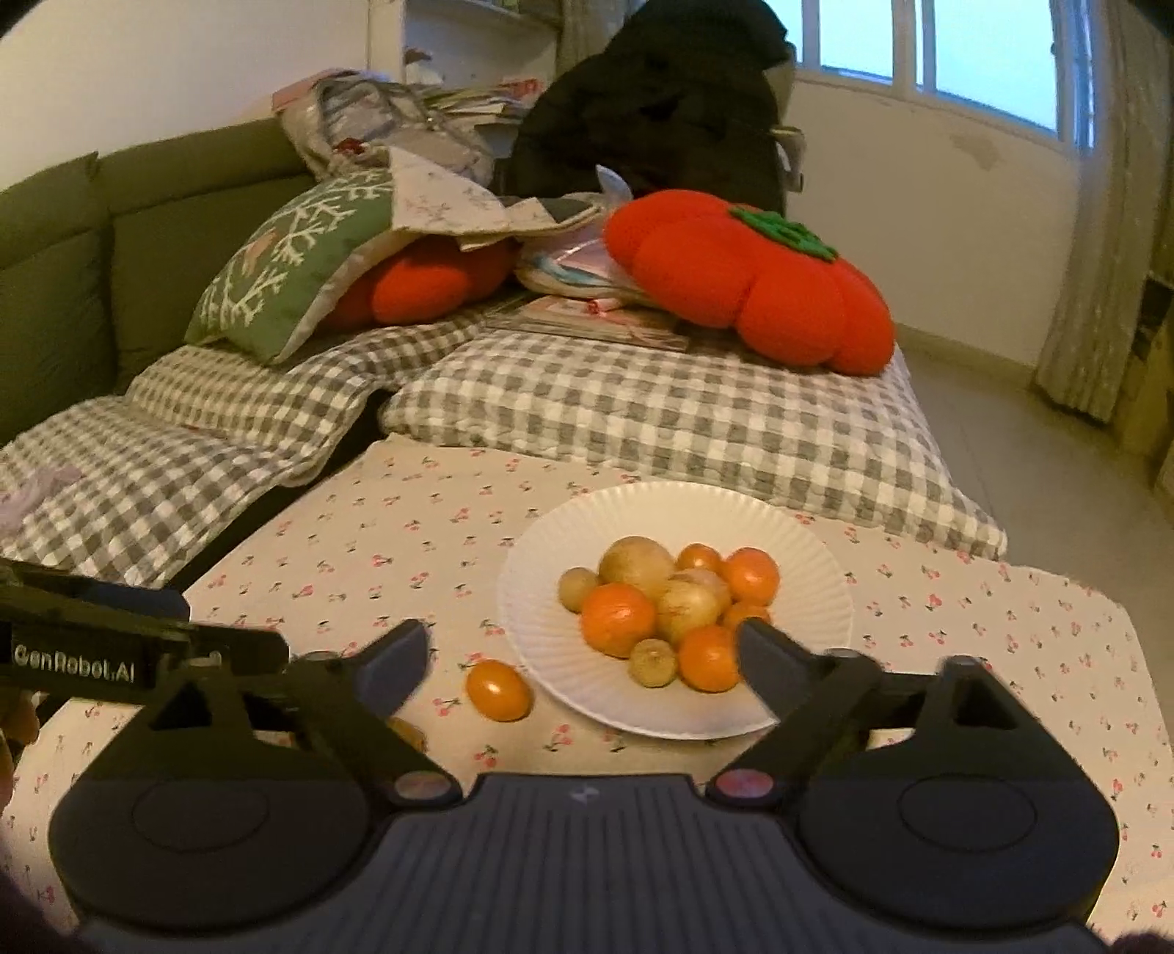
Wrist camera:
Ignore everything else; how wide is the orange fruit at <617, 617>? Use a full sentence.
The orange fruit at <617, 617> measures 4.1cm across.

Pick the nearer of the orange fruit at <617, 617> and the red pumpkin-shaped plush cushion at <715, 263>. Use a full sentence.
The nearer to the camera, of the orange fruit at <617, 617> and the red pumpkin-shaped plush cushion at <715, 263>, is the orange fruit.

Say the depth of the white plate. Use a full sentence.
From the lens, the white plate is about 38.1cm away.

